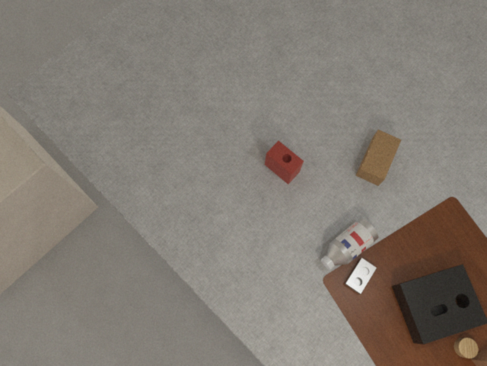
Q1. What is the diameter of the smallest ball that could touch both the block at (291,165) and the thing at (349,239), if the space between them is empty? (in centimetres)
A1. about 17.0 centimetres

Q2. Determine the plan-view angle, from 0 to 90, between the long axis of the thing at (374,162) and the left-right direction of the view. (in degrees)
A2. about 63°

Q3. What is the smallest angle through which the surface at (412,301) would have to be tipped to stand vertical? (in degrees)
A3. about 89°

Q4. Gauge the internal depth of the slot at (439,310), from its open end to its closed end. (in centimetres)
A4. about 2.1 centimetres

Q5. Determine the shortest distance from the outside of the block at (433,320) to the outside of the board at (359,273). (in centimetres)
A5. about 5.1 centimetres

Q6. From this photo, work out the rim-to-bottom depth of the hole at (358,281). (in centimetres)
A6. about 1.5 centimetres

